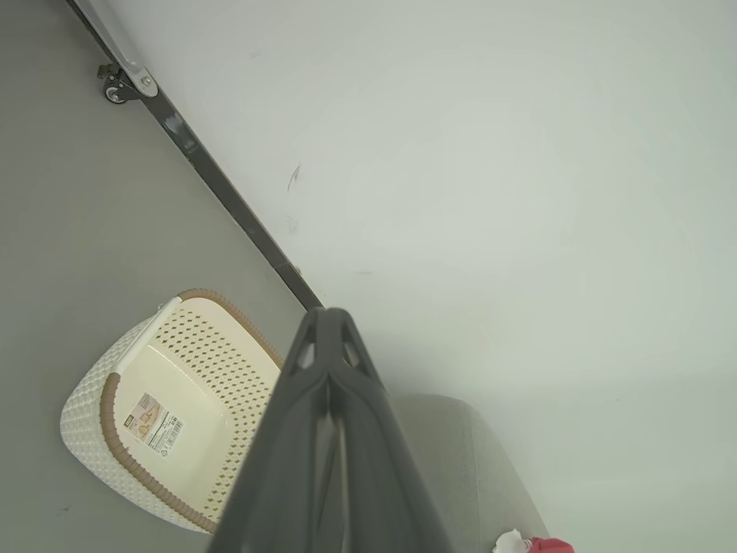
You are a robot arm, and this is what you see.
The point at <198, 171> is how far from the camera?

~0.73m.

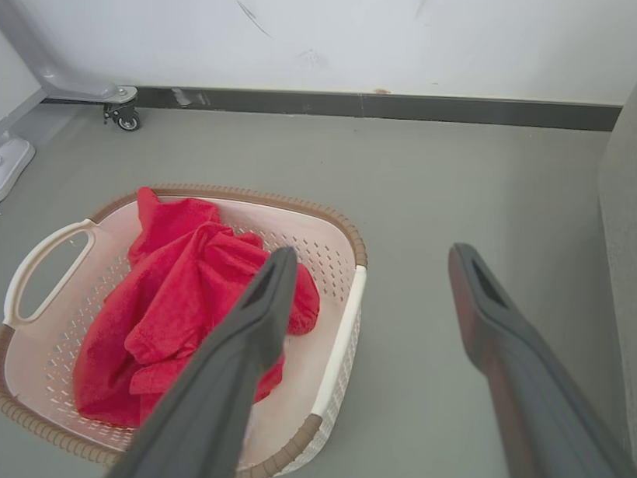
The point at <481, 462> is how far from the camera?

~0.33m.

